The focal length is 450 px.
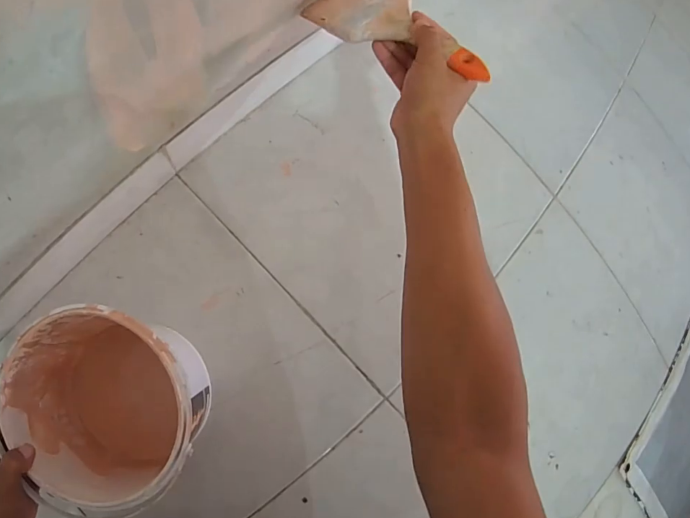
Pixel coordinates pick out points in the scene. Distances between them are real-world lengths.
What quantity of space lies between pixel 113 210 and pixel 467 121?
52.5 centimetres

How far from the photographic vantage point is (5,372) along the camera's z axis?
0.974ft

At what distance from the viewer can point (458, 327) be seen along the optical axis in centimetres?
29.6

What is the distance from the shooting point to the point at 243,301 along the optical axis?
53.7 centimetres

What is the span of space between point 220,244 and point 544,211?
1.579ft

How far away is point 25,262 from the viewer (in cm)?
39.4

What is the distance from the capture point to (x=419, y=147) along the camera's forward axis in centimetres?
36.4

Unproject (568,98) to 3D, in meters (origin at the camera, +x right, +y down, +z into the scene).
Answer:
(0.421, -0.279, 0.698)

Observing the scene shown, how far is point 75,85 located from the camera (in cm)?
27.4

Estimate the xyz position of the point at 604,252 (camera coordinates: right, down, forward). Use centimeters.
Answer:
(43.9, -1.1, 65.1)

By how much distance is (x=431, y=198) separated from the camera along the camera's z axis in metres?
0.351

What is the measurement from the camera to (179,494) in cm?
47.2

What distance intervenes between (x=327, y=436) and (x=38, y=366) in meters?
0.344

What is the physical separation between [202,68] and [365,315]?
35.0 centimetres

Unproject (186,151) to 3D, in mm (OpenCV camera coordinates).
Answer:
(-203, -143, 544)

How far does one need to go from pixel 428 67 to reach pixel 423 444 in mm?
301

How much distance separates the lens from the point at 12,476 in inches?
10.43

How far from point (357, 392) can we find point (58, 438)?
35.5 centimetres
